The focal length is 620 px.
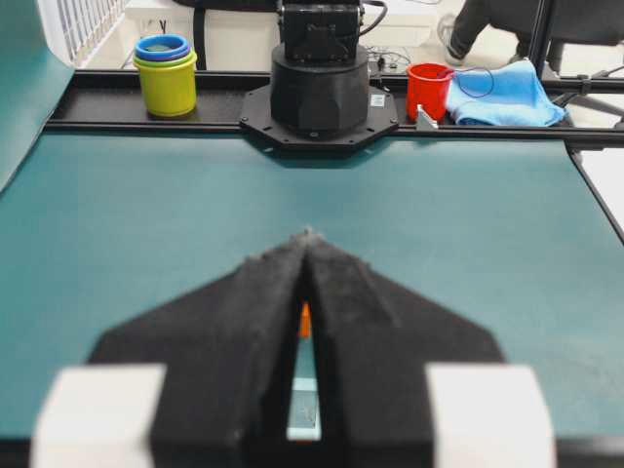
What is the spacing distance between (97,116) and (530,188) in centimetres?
59.6

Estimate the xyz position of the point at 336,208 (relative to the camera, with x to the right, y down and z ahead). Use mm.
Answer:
(39, -23, 684)

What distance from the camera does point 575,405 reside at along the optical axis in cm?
44.9

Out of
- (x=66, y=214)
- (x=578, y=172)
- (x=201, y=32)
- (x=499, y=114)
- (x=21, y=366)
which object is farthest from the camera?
(x=201, y=32)

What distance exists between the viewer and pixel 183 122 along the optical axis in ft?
2.815

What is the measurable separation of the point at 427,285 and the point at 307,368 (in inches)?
6.00

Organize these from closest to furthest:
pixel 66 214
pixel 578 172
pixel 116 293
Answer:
pixel 116 293
pixel 66 214
pixel 578 172

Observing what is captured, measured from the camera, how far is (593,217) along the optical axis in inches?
26.25

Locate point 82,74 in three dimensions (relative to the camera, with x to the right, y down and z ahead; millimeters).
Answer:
(-351, -248, 990)

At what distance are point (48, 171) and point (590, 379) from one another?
630mm

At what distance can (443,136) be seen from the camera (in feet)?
2.758

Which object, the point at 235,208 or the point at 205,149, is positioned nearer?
the point at 235,208

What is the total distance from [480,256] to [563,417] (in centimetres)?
19.9

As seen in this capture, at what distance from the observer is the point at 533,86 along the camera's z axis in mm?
909

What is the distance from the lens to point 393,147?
81.4cm

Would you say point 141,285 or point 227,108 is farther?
point 227,108

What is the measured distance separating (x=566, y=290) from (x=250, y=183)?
36.2 cm

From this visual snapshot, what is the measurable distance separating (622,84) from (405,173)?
1.492 ft

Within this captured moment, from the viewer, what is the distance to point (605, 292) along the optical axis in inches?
22.01

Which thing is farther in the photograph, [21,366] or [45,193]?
[45,193]

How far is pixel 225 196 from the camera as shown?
0.705 metres

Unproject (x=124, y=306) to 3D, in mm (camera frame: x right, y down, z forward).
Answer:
(-155, 67, 541)

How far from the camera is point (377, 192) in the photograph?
0.713m
